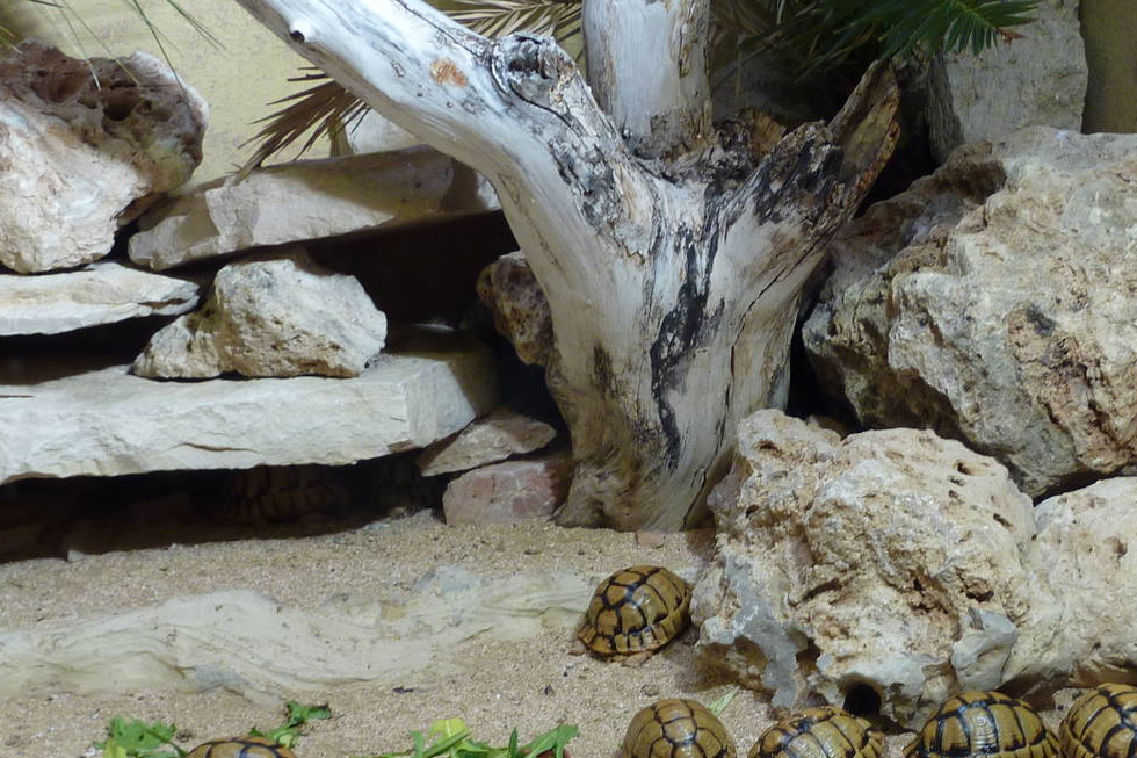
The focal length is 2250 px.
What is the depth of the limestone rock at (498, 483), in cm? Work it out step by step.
Opposite edges: (441, 505), (571, 474)
Actual size ~ 14.3 cm
Size in the image = sqrt((571 - 441)**2 + (505 - 474)**2) = 134 px
Depth = focal length * actual size / size in the image = 2250 * 14.3 / 134 = 240.1 cm
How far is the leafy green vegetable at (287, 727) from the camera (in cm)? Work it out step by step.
Opposite edges: (251, 731), (332, 712)
Actual size ~ 6.5 cm
Size in the image = sqrt((332 - 251)**2 + (731 - 712)**2) = 83 px
Depth = focal length * actual size / size in the image = 2250 * 6.5 / 83 = 176.2 cm
